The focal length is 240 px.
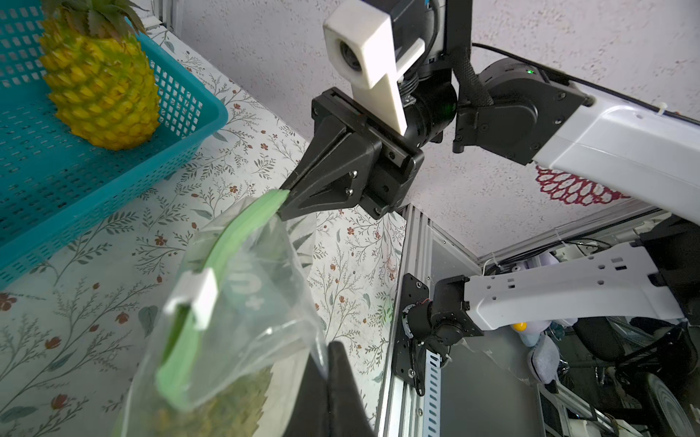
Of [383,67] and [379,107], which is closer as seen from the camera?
[383,67]

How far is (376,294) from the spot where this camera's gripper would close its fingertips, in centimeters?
41.3

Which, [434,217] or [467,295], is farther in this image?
[434,217]

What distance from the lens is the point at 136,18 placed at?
0.898 ft

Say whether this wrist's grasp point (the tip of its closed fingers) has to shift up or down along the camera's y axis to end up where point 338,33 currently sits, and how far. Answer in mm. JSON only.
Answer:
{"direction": "up", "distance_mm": 138}

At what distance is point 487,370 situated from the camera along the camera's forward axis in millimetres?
547

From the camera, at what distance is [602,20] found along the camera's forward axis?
0.367 m

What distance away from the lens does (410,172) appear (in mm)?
184

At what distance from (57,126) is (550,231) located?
971 millimetres

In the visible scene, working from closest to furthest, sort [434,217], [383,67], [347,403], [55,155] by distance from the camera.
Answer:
1. [347,403]
2. [383,67]
3. [55,155]
4. [434,217]

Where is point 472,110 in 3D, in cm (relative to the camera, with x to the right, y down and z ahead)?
(12.2, -8.7, 21.3)

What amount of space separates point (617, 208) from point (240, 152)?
0.781m

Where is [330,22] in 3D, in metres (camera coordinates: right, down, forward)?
(-0.001, -0.094, 0.126)

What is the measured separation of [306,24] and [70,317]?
0.573 meters

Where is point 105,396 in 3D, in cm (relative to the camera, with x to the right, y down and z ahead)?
(-23.2, 17.4, 25.0)

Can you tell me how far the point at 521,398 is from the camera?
0.566 metres

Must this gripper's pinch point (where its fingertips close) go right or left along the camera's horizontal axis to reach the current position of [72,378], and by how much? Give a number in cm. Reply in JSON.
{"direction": "left", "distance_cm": 26.2}

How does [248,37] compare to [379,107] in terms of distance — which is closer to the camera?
[379,107]

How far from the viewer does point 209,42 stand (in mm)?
591

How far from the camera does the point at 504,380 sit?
56.4 cm

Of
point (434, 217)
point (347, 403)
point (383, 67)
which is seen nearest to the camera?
point (347, 403)

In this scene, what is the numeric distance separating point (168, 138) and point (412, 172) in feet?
1.348

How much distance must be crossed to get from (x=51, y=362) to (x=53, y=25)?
322 mm

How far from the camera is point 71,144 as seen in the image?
1.108ft

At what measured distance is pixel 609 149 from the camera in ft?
0.636

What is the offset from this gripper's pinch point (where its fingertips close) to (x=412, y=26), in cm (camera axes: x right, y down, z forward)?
(4.4, -15.0, 4.1)

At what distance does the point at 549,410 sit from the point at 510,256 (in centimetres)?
35.0
